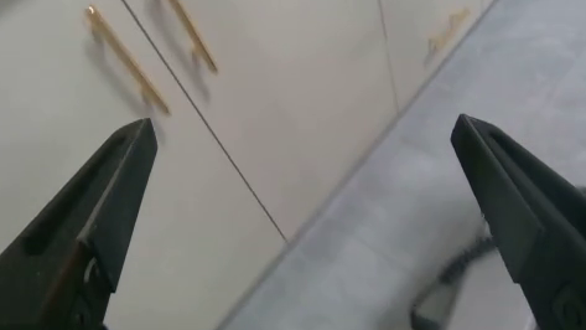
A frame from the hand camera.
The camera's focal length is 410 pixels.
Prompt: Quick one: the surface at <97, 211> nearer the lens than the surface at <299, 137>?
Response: Yep.

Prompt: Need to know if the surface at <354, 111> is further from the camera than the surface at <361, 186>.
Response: Nope.

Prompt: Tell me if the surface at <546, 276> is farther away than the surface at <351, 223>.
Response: Nope.

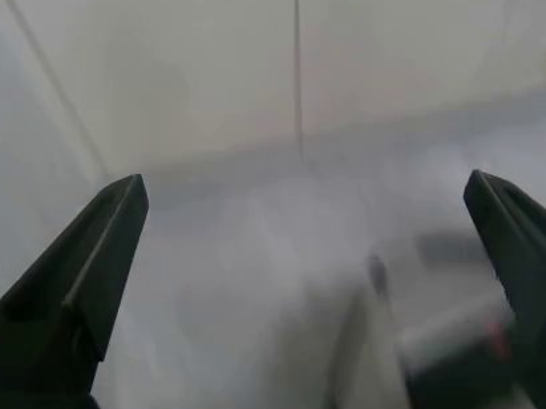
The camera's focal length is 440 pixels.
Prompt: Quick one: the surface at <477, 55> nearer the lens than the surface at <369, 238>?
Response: Yep.

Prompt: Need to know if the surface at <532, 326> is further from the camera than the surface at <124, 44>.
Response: Nope.

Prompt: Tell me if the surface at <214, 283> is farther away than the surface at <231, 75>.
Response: Yep.

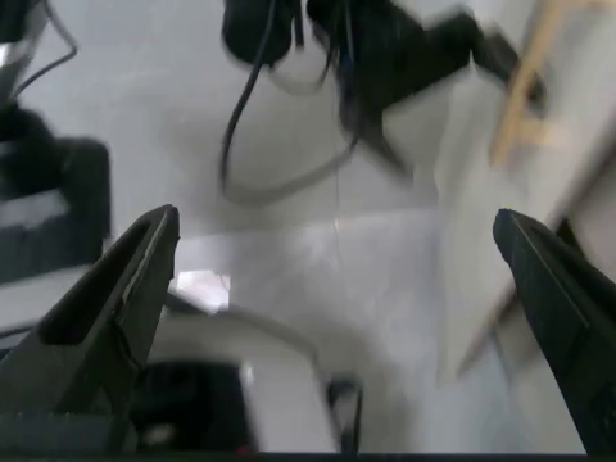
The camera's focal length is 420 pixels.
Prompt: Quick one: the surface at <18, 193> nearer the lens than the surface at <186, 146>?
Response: Yep.

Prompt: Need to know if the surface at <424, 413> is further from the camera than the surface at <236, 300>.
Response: Nope.

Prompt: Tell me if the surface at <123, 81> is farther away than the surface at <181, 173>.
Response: Nope.

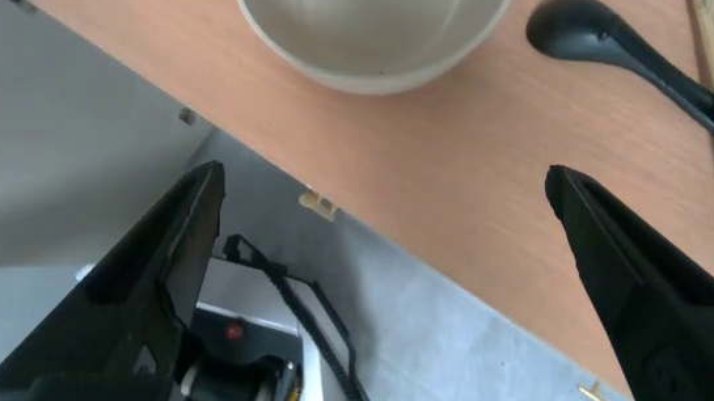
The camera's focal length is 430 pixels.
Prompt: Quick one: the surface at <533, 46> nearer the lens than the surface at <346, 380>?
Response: Yep.

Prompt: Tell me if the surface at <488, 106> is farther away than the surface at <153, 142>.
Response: Nope.

